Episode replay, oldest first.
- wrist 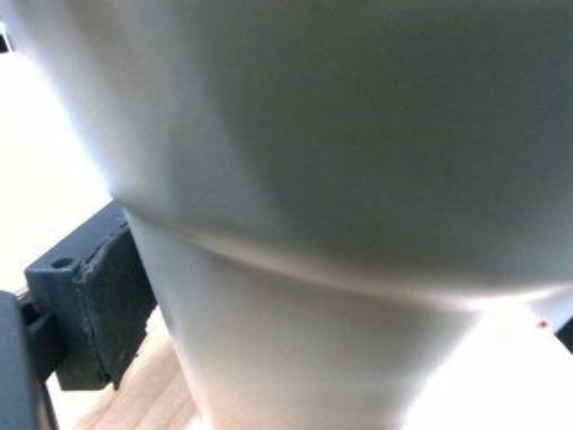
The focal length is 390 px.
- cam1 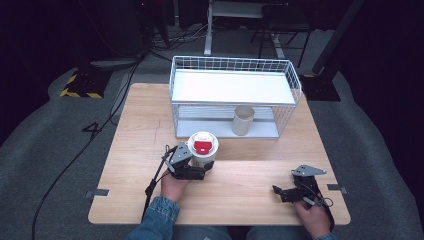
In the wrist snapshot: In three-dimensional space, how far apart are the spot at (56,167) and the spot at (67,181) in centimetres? ~1.8 centimetres
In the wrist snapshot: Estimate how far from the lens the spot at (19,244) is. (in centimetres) ~18.2 centimetres
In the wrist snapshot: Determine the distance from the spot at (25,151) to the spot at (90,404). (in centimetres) ~18.4 centimetres
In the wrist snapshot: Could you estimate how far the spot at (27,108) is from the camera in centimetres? ~28.6 centimetres
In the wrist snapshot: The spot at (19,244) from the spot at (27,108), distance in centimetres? ~15.1 centimetres
